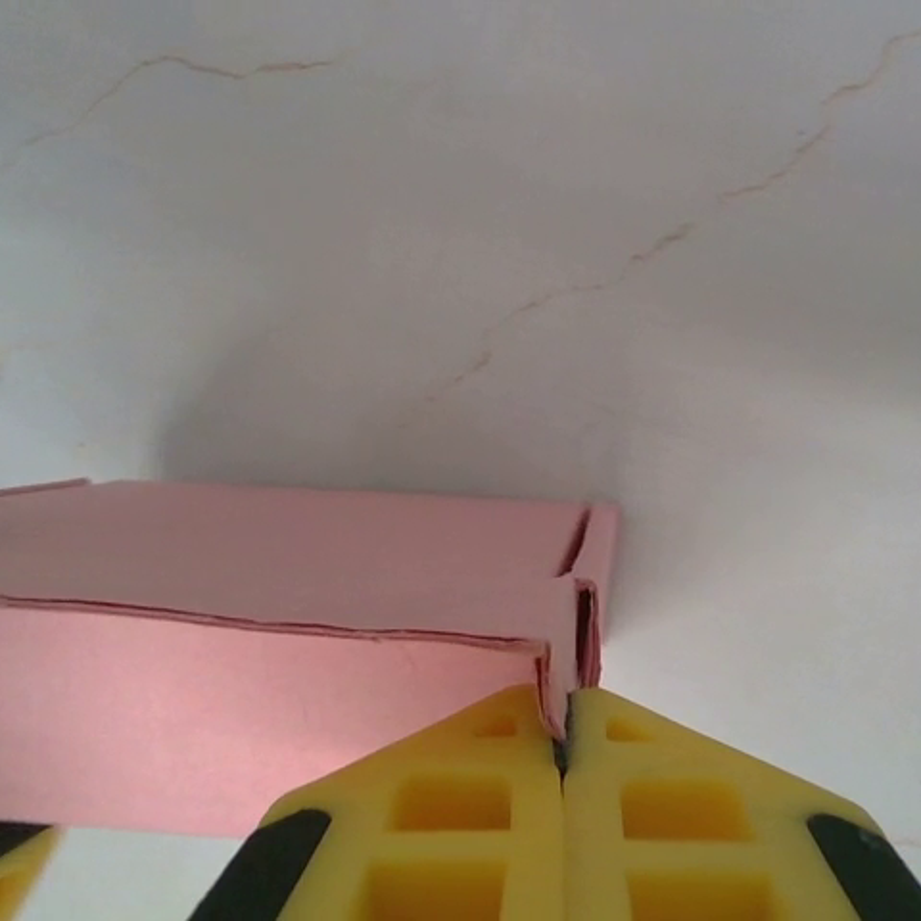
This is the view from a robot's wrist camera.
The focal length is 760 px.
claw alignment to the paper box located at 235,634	Left: 0.04 m and up: 0.01 m
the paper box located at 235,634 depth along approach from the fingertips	0.01 m
